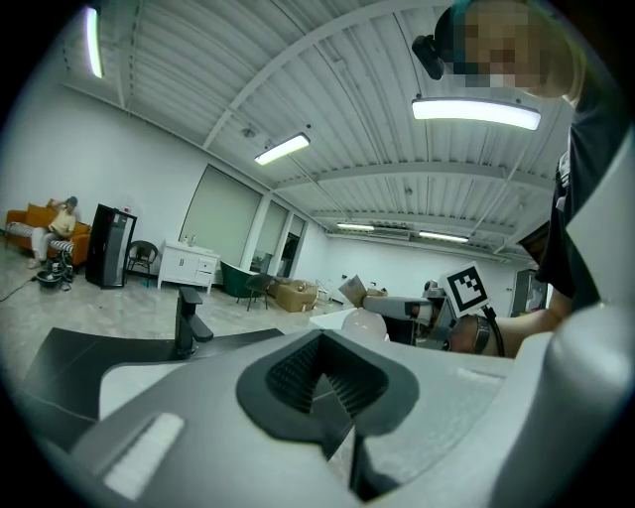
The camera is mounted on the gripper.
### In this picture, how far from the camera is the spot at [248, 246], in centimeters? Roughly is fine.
Looks like 349 centimeters.

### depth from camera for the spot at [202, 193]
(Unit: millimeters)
2474 millimeters.

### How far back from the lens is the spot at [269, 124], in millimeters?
I'd estimate 1677 millimeters.

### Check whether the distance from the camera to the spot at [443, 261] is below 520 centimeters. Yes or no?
Yes.

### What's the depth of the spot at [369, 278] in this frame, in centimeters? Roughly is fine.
About 455 centimeters.

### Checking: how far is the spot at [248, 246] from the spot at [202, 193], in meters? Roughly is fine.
They're about 1.58 meters apart.

